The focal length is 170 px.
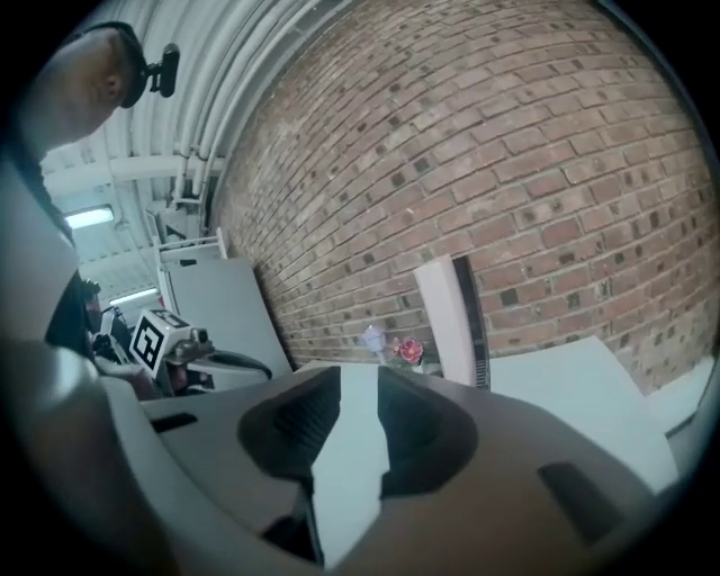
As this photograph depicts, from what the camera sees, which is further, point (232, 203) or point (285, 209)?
point (232, 203)

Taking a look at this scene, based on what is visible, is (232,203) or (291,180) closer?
(291,180)

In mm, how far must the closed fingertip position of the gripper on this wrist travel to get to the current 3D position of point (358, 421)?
423

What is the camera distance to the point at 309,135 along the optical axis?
56.9 cm

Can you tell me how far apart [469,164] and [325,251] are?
56.4 cm

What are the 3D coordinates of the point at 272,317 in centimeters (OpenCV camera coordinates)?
(-62.7, 23.3, 113.9)

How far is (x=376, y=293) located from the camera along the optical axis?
0.588m

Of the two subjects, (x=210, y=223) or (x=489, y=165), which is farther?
(x=210, y=223)

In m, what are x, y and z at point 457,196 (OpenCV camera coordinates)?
(0.250, -0.229, 0.371)

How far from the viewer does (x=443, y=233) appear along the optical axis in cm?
41.8

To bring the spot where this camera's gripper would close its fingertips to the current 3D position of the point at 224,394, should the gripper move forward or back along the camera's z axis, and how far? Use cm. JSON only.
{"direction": "back", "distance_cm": 5.2}

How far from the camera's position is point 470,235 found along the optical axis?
380mm

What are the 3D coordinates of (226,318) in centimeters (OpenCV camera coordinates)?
(-73.7, 18.5, 79.4)

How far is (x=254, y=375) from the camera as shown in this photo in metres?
0.176

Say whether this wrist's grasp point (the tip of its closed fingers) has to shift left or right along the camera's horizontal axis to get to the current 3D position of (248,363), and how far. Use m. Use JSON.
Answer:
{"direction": "left", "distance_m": 0.152}

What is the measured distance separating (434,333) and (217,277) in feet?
3.565

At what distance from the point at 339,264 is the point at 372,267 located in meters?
0.150

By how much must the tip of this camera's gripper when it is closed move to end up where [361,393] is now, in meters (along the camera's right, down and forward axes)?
(0.014, 0.303, 0.401)

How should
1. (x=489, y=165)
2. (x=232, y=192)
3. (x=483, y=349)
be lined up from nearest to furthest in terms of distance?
(x=489, y=165), (x=483, y=349), (x=232, y=192)

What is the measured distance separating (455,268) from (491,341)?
0.787ft

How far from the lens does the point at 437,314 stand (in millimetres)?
232

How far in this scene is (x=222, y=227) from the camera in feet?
4.787

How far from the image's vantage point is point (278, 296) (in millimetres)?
1000

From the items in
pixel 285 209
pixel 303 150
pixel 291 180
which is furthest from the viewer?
pixel 285 209

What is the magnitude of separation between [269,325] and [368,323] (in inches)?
28.02

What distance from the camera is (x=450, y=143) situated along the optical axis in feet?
1.101

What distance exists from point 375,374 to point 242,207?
1393 mm
